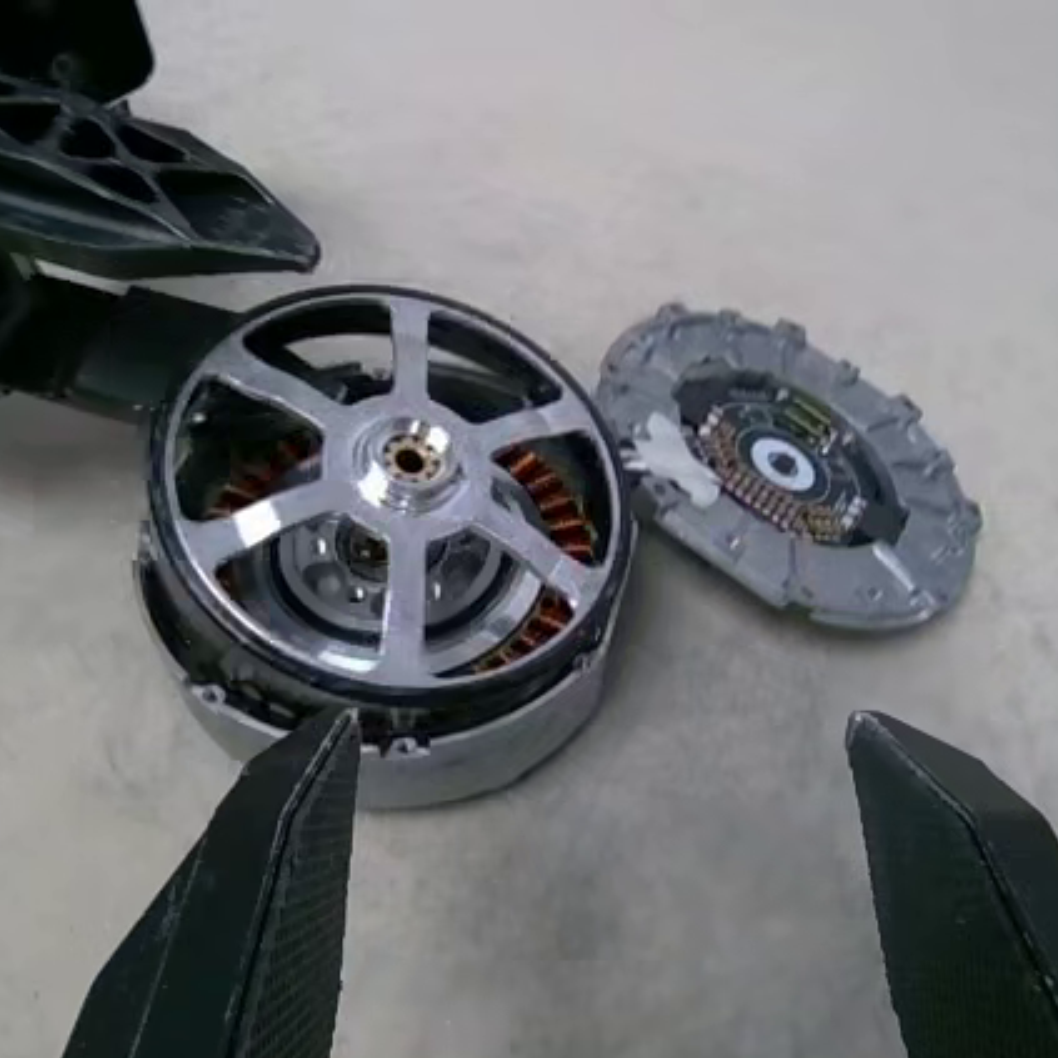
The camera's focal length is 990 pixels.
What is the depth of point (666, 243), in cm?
27.6
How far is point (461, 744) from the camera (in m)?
0.16
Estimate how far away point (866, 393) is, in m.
0.23
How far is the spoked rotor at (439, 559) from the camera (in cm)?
16.2
